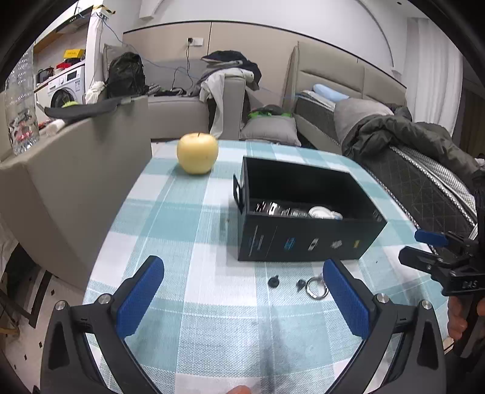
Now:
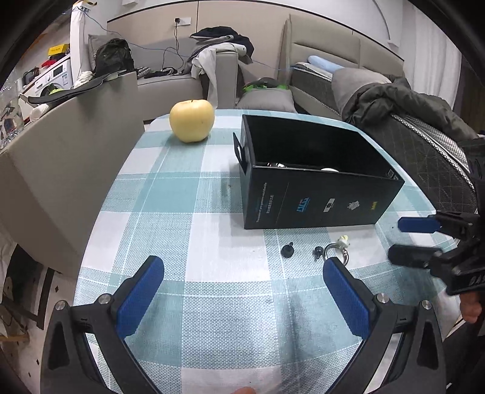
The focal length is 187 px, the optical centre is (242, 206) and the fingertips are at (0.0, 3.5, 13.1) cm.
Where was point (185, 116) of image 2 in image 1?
[191, 150]
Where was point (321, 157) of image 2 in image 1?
[313, 196]
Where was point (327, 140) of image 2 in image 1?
[320, 181]
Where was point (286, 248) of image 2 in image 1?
[272, 280]
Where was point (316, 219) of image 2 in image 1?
[301, 255]
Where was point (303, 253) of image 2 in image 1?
[288, 285]
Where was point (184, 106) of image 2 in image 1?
[191, 140]
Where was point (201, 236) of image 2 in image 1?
[200, 264]
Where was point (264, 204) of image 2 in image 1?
[255, 242]
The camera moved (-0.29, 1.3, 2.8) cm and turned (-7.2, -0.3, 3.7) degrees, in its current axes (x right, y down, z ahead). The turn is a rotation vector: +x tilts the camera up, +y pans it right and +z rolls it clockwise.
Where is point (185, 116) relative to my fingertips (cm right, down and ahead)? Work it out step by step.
In image 1: (191, 150)
Lens distortion: too large to triangulate
Estimated depth ≈ 24.6 cm
Right of the camera ≈ -8.4 cm
Down from the camera ≈ -13.5 cm
Offset = (right, down, depth) - fingertips = (-8.4, -13.5, 24.6) - (0.0, 3.5, 13.1) = (-8.4, -17.0, 11.5) cm
Between the fingers? no
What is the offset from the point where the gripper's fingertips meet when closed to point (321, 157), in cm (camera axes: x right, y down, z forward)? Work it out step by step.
In image 1: (313, 196)
Lens distortion: too large to triangulate
Estimated depth ≈ 25.5 cm
Right of the camera ≈ 11.9 cm
Down from the camera ≈ -7.3 cm
Offset = (right, down, depth) - fingertips = (11.9, -7.3, 25.5) - (0.0, 3.5, 13.1) = (11.9, -10.8, 12.4) cm
Between the fingers? no
